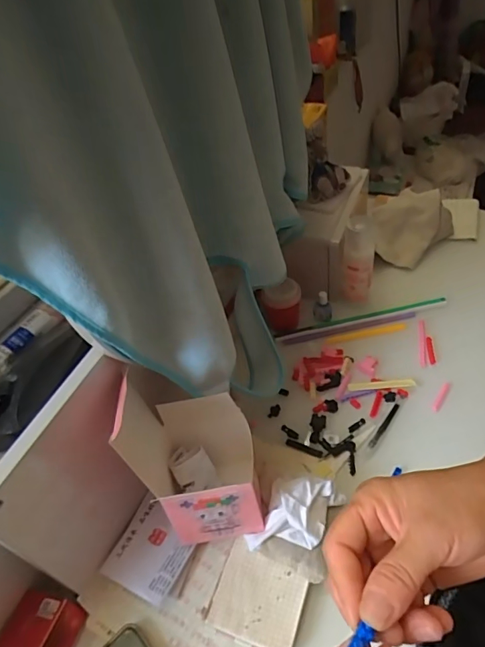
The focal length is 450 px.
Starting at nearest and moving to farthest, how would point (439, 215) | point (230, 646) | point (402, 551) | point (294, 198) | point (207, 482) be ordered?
1. point (402, 551)
2. point (230, 646)
3. point (207, 482)
4. point (294, 198)
5. point (439, 215)

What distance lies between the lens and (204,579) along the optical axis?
0.471 m

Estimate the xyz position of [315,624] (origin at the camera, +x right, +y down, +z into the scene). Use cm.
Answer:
(7.1, 29.2, 42.5)

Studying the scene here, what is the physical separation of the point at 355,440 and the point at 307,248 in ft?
0.969

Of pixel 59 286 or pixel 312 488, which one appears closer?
pixel 59 286

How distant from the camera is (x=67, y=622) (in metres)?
0.445

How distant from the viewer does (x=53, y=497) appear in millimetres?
550

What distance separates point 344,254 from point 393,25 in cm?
124.5

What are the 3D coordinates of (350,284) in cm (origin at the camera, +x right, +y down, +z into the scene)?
(17.4, -6.2, 70.4)

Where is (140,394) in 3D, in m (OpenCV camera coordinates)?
(-0.105, 0.074, 0.469)

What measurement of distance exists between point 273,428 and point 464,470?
0.346 meters

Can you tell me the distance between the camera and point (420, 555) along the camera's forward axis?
22.2 centimetres

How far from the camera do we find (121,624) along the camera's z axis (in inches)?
17.66

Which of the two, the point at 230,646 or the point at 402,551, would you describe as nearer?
the point at 402,551

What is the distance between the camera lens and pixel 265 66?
1.524 ft

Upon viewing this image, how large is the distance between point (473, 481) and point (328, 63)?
1019mm

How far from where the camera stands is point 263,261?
49.9cm

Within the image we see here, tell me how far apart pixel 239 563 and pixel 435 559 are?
29.5cm

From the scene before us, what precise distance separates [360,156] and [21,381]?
140.1 cm

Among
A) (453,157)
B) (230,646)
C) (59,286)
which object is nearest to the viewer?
(59,286)

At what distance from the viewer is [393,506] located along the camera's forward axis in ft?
0.808

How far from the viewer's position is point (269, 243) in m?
0.484

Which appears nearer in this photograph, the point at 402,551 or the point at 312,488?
the point at 402,551
